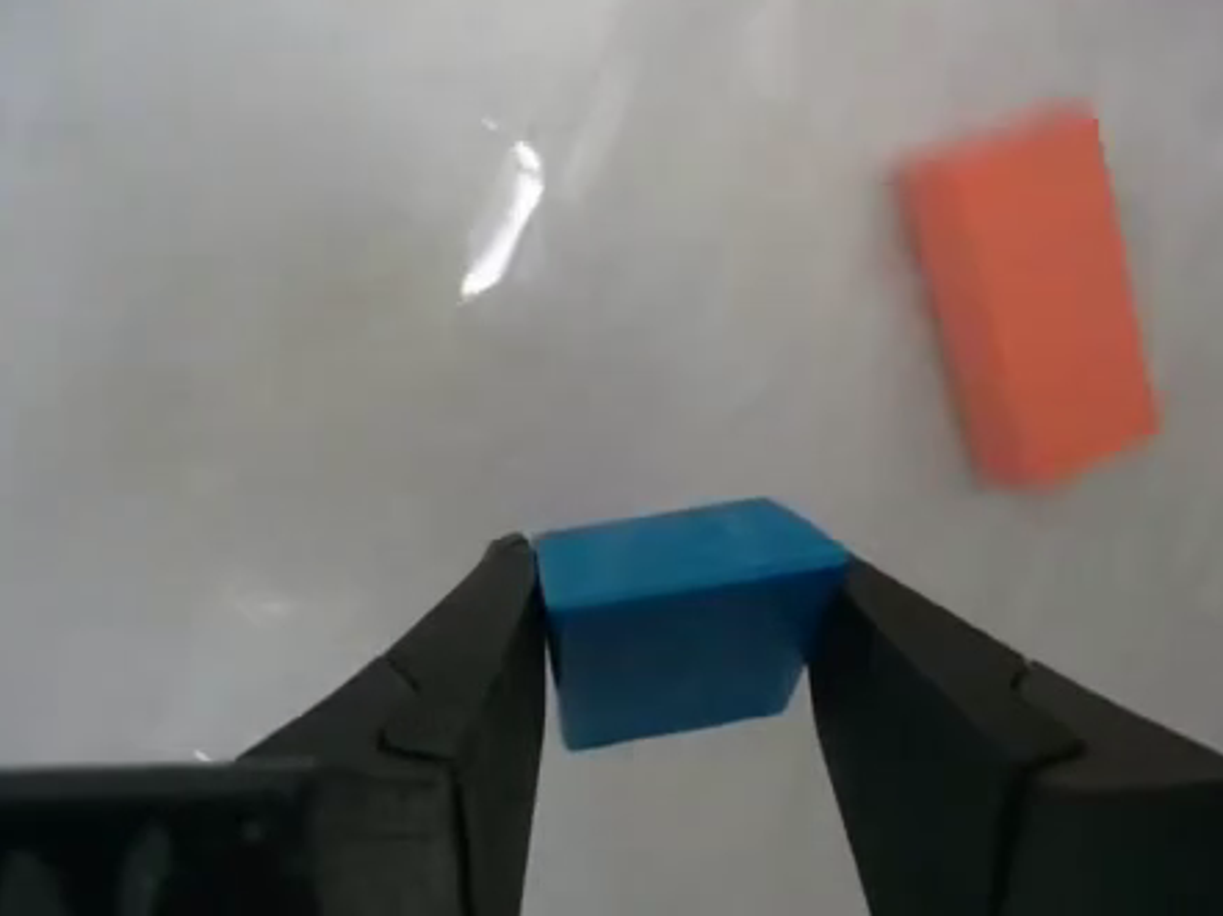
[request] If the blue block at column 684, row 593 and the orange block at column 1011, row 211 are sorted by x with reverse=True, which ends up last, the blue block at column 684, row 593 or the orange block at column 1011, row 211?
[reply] The blue block
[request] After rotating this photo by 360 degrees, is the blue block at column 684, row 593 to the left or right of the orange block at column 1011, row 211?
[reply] Left
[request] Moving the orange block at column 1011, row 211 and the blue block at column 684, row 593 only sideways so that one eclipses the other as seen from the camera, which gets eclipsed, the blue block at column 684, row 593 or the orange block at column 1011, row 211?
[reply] The orange block
